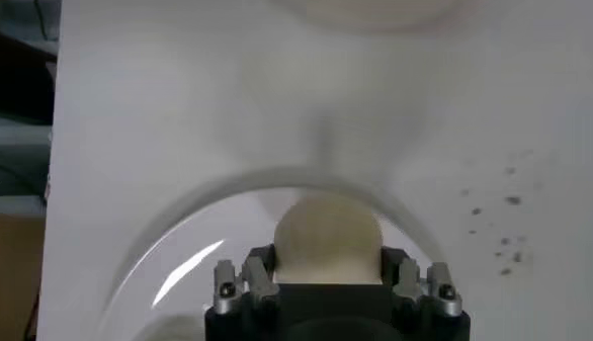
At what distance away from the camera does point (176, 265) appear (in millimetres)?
292

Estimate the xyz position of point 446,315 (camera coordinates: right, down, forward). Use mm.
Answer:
(66, 64, 142)

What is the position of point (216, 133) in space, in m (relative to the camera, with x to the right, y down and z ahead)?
(-0.077, -0.036, 0.324)

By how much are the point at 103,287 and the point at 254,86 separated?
0.232m

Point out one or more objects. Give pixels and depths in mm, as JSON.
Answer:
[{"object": "baozi", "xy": [327, 237], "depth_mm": 212}]

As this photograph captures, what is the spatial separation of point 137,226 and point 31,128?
718 mm

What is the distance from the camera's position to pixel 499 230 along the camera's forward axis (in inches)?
12.65

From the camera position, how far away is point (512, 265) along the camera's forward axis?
0.318m

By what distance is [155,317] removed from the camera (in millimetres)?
289

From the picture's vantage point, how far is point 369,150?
1.072ft

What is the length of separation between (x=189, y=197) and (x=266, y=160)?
8.0 centimetres

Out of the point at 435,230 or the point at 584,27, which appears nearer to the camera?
the point at 435,230

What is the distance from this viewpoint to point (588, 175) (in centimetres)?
33.0

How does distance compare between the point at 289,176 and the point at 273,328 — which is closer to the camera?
the point at 273,328

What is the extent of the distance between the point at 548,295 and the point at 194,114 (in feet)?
1.288

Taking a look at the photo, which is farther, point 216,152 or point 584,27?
point 584,27

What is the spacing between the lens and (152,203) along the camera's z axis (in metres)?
0.314

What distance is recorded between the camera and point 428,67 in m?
0.339
